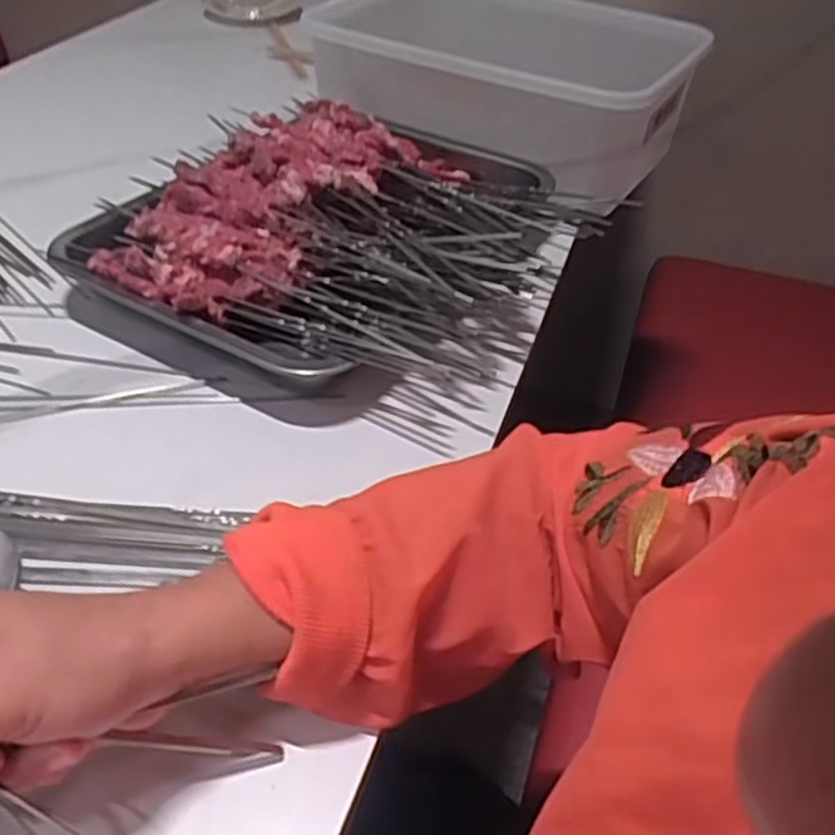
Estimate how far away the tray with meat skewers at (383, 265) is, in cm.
64.0
